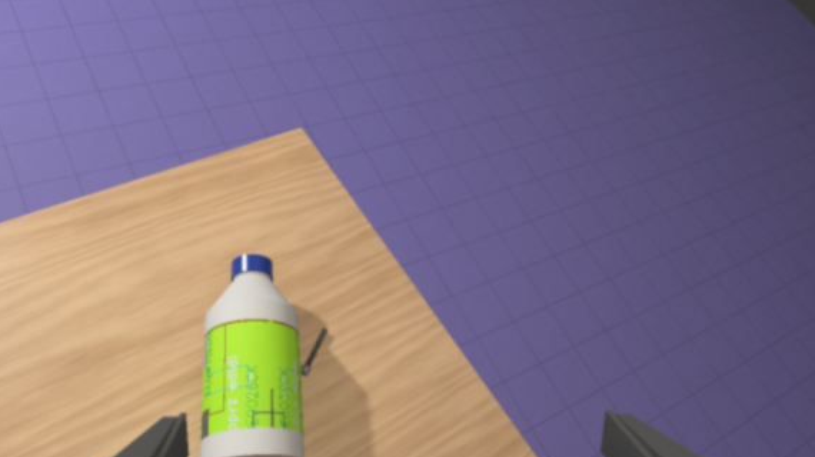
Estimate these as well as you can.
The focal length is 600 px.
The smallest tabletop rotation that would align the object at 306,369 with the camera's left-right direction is 70 degrees.
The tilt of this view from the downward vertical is 39 degrees.
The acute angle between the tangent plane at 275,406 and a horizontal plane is 18 degrees.
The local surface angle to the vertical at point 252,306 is 83 degrees.
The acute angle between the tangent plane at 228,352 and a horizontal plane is 35 degrees.
